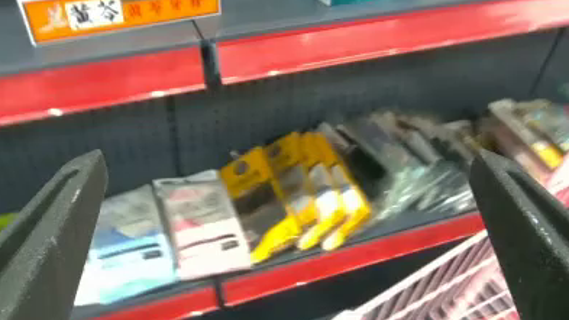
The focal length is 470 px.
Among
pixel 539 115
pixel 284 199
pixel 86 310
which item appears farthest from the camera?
pixel 539 115

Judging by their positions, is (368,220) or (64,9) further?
(368,220)

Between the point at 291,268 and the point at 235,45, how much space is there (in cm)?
42.4

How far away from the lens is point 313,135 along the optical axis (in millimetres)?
916

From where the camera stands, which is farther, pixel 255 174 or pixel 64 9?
pixel 255 174

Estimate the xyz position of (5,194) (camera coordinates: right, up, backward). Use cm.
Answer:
(-49.4, -6.2, -79.7)

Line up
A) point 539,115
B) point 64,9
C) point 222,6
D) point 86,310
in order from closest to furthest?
point 64,9
point 222,6
point 86,310
point 539,115

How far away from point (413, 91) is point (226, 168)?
0.409m

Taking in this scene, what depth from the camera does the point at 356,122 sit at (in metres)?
0.972

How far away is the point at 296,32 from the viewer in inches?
19.25

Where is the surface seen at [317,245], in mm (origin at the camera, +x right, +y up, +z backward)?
(53, -145, -793)

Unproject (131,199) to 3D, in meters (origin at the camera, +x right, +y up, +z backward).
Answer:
(-0.268, -0.070, -0.804)

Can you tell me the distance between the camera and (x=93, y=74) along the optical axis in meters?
0.431

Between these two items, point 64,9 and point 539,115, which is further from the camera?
point 539,115

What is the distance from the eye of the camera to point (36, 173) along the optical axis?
0.795 metres

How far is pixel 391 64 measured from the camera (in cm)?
92.8

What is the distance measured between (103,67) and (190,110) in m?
0.403

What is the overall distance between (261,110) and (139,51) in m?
0.460

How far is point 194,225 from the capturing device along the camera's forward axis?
76.9 centimetres

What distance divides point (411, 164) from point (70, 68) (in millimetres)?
630

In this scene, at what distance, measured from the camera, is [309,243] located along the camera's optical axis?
2.554 feet

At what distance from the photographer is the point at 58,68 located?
0.419 meters

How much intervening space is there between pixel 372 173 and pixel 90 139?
0.498 m
